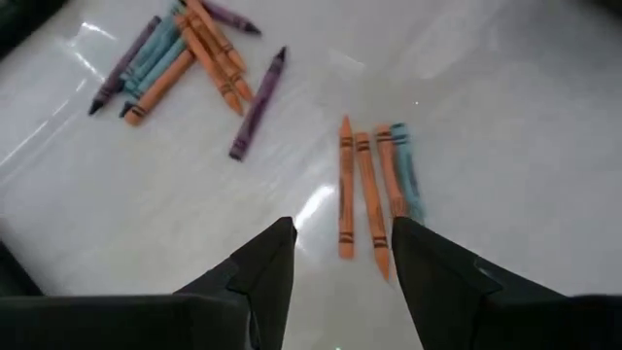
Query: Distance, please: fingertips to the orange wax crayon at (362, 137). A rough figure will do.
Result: Estimated at 0.10 m.
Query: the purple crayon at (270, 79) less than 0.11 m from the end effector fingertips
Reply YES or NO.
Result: NO
